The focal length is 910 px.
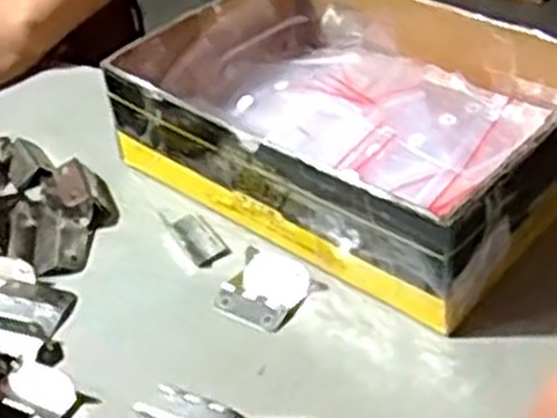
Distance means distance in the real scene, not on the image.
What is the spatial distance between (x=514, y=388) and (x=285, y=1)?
32.6 cm

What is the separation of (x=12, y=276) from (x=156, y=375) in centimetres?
10.9

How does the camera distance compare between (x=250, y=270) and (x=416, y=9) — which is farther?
(x=416, y=9)

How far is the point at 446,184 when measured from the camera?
0.48m

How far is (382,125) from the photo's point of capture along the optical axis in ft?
1.70

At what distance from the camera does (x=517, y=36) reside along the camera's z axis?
0.53m

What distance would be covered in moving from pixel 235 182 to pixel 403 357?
0.13 metres

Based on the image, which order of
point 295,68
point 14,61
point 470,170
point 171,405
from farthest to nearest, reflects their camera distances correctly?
point 14,61, point 295,68, point 470,170, point 171,405

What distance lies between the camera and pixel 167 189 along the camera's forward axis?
1.814ft

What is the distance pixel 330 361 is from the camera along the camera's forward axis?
1.463 feet

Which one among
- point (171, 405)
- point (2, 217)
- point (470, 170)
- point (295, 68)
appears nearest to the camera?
point (171, 405)

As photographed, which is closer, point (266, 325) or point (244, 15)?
point (266, 325)

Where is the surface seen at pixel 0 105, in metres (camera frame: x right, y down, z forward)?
(-0.188, -0.071, 0.634)

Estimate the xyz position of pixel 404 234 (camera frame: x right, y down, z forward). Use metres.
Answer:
(0.059, 0.012, 0.423)

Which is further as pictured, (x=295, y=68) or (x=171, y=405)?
(x=295, y=68)

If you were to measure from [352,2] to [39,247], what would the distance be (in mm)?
253

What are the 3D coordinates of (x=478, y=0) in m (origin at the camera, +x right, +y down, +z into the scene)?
(0.513, -0.534, 2.266)

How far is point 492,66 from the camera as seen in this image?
0.55 metres

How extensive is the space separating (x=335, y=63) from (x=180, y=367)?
0.23 meters

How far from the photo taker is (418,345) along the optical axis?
17.56 inches

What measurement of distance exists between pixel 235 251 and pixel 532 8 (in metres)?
1.89

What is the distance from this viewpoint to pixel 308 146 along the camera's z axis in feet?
1.72

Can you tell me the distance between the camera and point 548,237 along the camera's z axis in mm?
493
